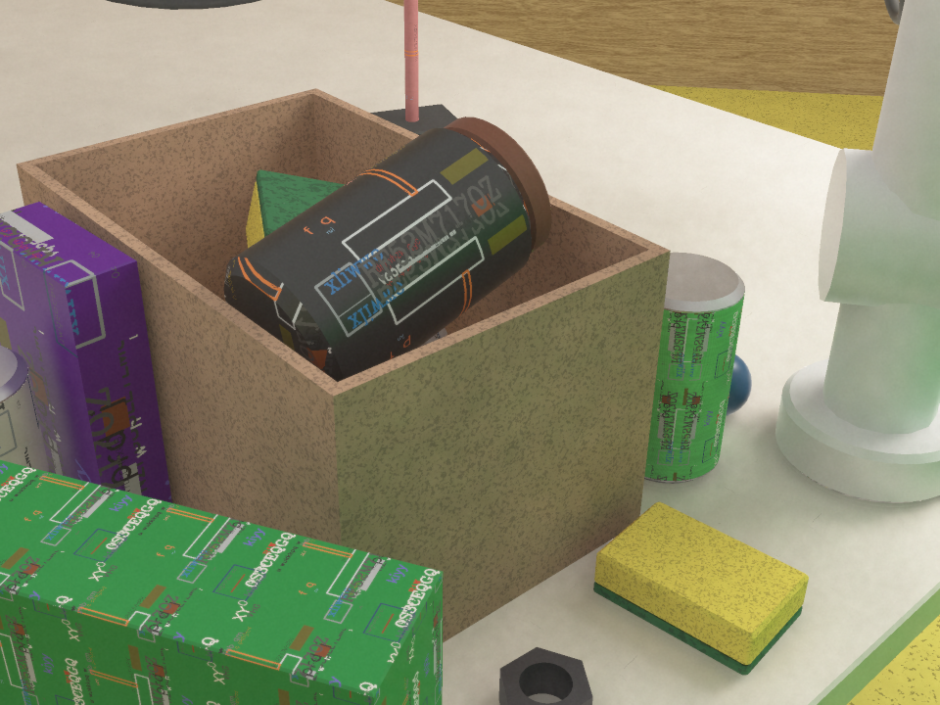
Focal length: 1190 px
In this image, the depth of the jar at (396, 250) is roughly 20.7 inches.
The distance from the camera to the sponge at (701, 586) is 23.1 inches.
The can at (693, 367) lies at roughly 25.7 inches from the camera.
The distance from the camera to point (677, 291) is 25.4 inches.
